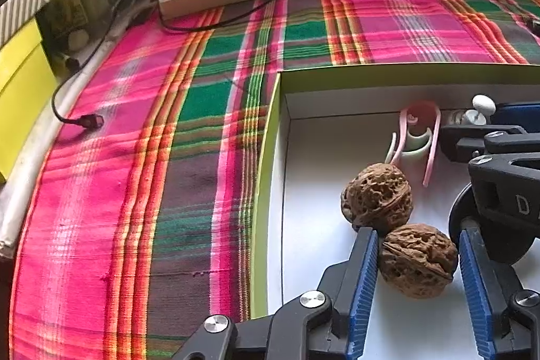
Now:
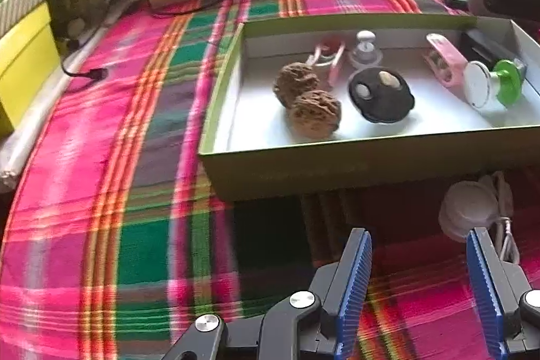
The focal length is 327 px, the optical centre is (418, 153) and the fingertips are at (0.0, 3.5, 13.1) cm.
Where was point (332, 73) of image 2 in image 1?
[426, 174]
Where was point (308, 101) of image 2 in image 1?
[410, 253]
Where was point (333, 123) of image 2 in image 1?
[448, 287]
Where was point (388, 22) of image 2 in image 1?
[484, 76]
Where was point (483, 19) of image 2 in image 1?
out of view
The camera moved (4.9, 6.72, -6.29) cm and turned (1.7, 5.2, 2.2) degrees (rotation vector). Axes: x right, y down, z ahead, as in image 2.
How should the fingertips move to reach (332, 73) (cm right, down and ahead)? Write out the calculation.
Match in image 1: (426, 174)
Lens distortion: small
Without the rotation = (426, 174) rotated by (-1.7, -5.2, -2.2) degrees = (397, 184)
Parallax in y = 184 - 73 = 111 px
Pixels from centre = 184 - 153 = 31 px
Depth = (focal length × move down - pixels from centre × move ahead) / parallax = (327 × 6.72 - 31 × (-6.29)) / 111 = (2197.44 - (-194.99)) / 111 = 2392.43 / 111 = 21.6 cm
Right of the camera ≈ -6.0 cm
Down from the camera ≈ -5.6 cm
Offset = (right, down, depth) - fingertips = (-6.0, -5.6, 21.6) - (0.0, 3.5, 13.1) = (-6.0, -9.1, 8.5) cm
Is that point where the fingertips would close? no
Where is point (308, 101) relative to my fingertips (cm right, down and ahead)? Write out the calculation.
Match in image 1: (410, 253)
Lens distortion: small
Without the rotation = (410, 253) rotated by (-1.7, -5.2, -2.2) degrees = (384, 265)
Parallax in y = 265 - 101 = 164 px
Pixels from centre = 265 - 153 = 112 px
Depth = (focal length × move down - pixels from centre × move ahead) / parallax = (327 × 6.72 - 112 × (-6.29)) / 164 = (2197.44 - (-704.48)) / 164 = 2901.92 / 164 = 17.7 cm
Right of the camera ≈ -6.2 cm
Down from the camera ≈ -3.0 cm
Offset = (right, down, depth) - fingertips = (-6.2, -3.0, 17.7) - (0.0, 3.5, 13.1) = (-6.2, -6.5, 4.6) cm
Is that point where the fingertips would close? no
